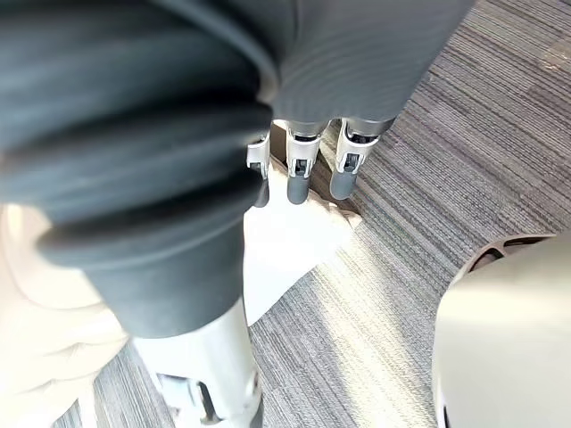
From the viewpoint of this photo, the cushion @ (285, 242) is 0.524 m away.
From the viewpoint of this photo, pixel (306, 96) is 0.082 m away.
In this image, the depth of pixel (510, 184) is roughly 0.453 m.
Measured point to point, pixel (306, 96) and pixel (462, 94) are 0.570 m apart.
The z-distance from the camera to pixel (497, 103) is 0.471 m.
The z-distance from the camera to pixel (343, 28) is 0.061 m.
